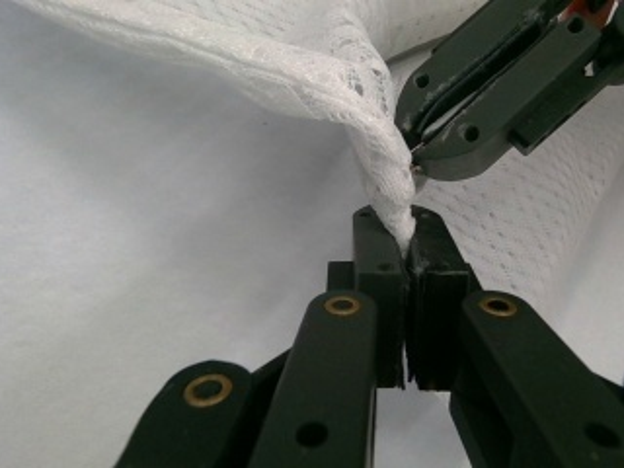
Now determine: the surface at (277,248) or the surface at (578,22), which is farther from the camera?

The surface at (277,248)

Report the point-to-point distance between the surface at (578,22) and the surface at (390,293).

Approximately 64mm

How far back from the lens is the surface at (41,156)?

Approximately 122mm

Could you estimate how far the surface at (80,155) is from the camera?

Approximately 125mm

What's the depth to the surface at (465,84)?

Approximately 88mm

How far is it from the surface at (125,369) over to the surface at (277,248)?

Approximately 52mm

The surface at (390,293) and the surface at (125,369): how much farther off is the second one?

Approximately 44mm

